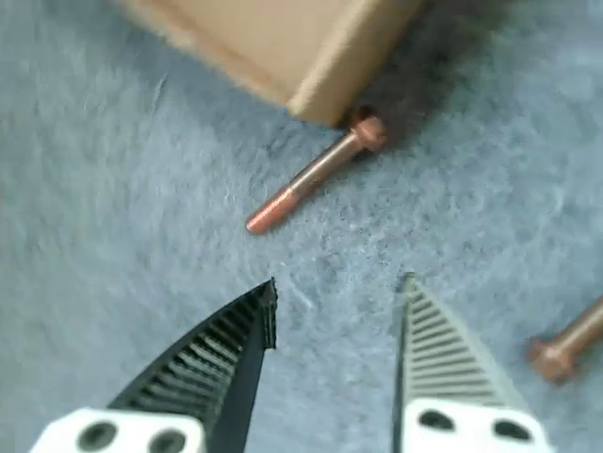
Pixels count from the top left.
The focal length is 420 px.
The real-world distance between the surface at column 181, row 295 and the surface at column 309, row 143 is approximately 0.101 m.
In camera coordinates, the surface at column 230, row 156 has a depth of 0.196 m.
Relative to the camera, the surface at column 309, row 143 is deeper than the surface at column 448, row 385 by 0.099 m.
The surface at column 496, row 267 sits 0.163 m from the camera.
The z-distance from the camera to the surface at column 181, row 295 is 0.216 m.
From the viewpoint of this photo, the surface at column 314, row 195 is 0.185 m away.
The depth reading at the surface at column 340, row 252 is 0.183 m.
